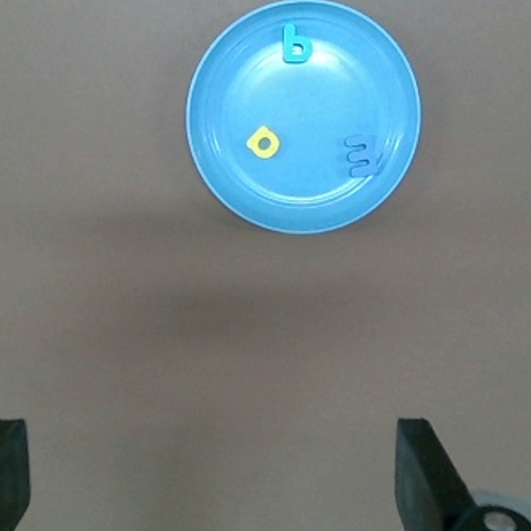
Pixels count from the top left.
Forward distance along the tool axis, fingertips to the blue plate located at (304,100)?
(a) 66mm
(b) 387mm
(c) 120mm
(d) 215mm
b
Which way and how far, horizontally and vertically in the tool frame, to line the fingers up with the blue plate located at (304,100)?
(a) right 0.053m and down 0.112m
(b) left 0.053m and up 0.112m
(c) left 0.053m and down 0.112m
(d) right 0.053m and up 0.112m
d
